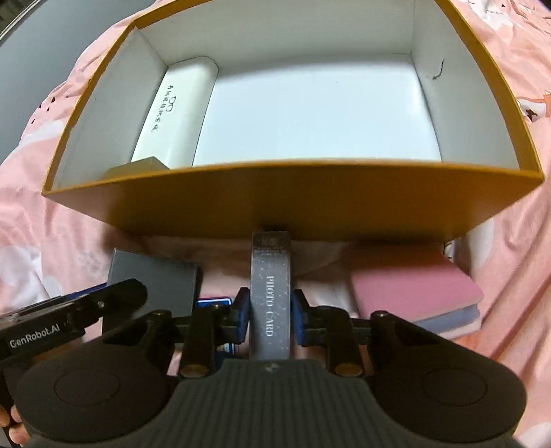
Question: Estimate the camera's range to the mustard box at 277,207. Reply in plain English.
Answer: The distance between the camera and the mustard box at 277,207 comes out to 0.137 metres.

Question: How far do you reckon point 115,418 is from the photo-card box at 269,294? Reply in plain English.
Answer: Going straight from point 115,418 to the photo-card box at 269,294 covers 0.103 metres.

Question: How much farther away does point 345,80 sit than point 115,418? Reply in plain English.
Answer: How much farther point 345,80 is than point 115,418 from the camera: 0.200 metres.

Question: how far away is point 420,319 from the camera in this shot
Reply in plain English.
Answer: Point 420,319 lies at roughly 0.128 metres from the camera.

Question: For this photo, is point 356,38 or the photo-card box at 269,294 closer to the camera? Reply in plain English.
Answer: Of the two, point 356,38 and the photo-card box at 269,294, the one nearest the camera is the photo-card box at 269,294.

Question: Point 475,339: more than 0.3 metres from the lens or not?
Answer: No

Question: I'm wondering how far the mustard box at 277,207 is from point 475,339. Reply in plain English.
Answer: Measured in 3D, the distance from point 475,339 to the mustard box at 277,207 is 0.172 metres.

